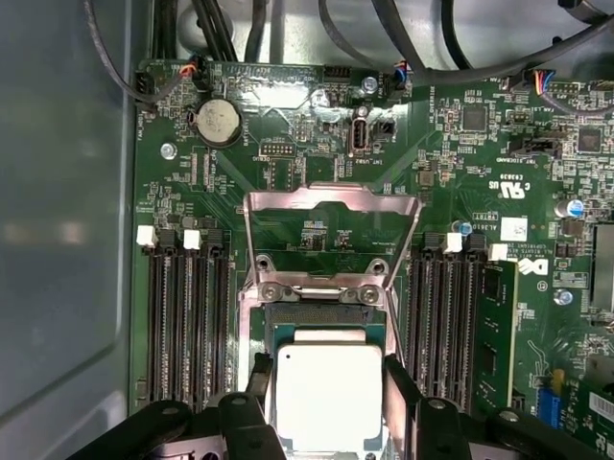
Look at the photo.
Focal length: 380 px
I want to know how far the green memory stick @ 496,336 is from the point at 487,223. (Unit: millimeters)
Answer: roughly 55 mm
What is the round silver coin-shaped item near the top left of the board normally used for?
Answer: Powering the clock and settings memory
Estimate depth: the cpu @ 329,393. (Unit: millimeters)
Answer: roughly 146 mm
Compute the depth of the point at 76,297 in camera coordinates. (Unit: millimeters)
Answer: roughly 141 mm
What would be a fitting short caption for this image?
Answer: Robot gripper at a server motherboard's processor
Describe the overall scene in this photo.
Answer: A green circuit board sits inside a grey metal case, with dark cables running along the top. Black gripper fingers reach in from the bottom around a square silver processor, below a raised metal frame. Rows of long dark slots stand on either side.
